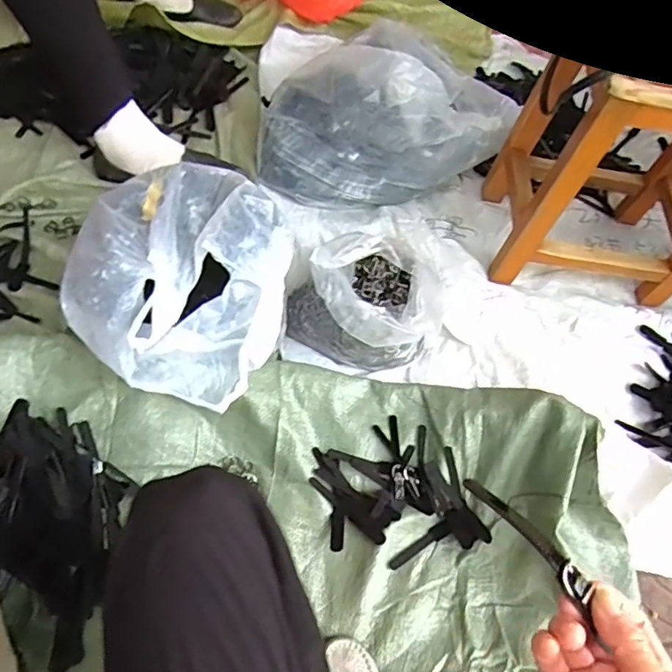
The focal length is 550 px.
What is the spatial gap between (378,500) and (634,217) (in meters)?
0.720

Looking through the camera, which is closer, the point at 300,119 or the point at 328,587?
the point at 328,587

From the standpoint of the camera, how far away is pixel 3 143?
891 millimetres

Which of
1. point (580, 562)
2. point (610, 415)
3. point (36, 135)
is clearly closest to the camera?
point (580, 562)

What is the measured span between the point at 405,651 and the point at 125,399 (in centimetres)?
45.5

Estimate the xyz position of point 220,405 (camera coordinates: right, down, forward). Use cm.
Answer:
(-14.0, 8.5, 67.0)

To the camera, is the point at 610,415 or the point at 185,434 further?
the point at 610,415

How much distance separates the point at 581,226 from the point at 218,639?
93.7 centimetres

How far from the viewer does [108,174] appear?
873 mm

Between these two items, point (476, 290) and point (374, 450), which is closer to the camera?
point (374, 450)

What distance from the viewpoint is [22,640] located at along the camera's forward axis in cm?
59.2

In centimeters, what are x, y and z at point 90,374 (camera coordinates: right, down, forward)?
(-30.8, 4.9, 69.3)

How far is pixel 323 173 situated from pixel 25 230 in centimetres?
45.5

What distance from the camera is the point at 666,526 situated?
0.707 meters

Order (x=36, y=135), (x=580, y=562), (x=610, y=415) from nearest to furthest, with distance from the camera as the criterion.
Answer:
1. (x=580, y=562)
2. (x=610, y=415)
3. (x=36, y=135)

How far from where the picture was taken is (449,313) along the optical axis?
848 mm

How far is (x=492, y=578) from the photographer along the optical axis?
27.26 inches

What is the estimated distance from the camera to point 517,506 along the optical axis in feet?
2.306

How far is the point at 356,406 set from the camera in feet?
2.444

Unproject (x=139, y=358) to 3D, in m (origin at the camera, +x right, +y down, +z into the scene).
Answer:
(-0.231, 0.027, 0.649)

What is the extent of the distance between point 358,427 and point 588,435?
286mm

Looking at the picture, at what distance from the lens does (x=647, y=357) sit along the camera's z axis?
0.874 m

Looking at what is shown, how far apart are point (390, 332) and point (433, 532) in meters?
0.266
